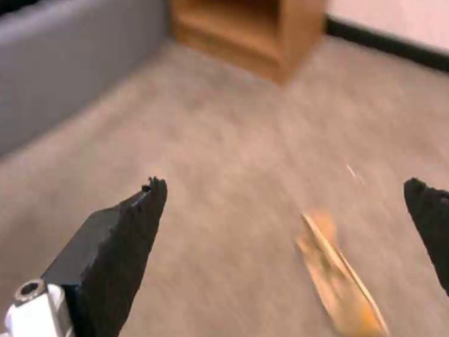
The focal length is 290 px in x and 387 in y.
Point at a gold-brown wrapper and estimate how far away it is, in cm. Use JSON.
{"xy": [340, 286], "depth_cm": 42.5}
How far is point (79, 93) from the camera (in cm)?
72.0
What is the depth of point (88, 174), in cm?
61.2
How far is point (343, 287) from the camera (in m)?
0.420
